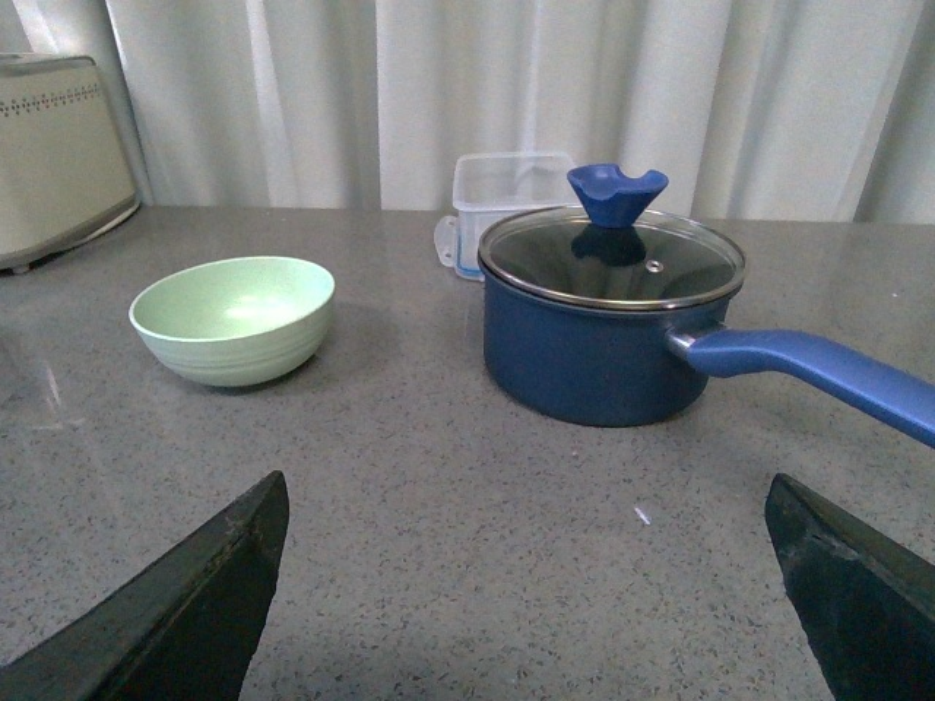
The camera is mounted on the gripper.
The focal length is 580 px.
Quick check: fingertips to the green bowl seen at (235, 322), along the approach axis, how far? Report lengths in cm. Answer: 33.2 cm.
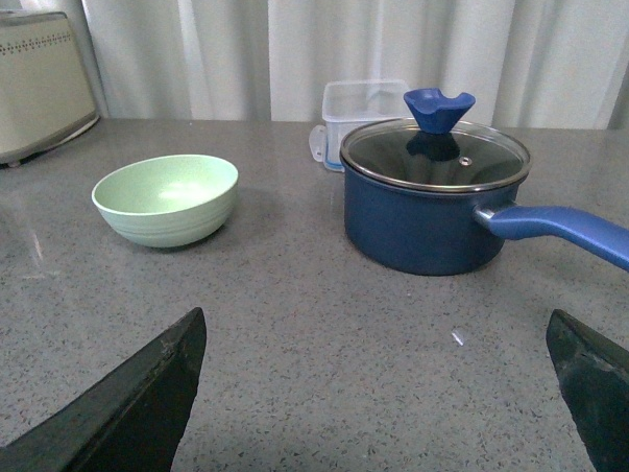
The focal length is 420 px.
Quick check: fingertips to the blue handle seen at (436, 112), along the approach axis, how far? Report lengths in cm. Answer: 26.6 cm.
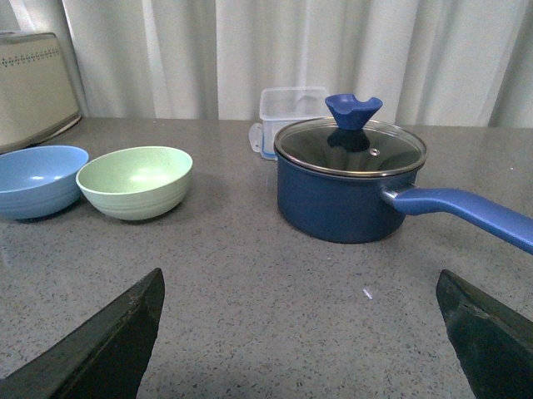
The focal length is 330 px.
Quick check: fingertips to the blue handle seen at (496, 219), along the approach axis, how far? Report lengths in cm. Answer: 12.3 cm.
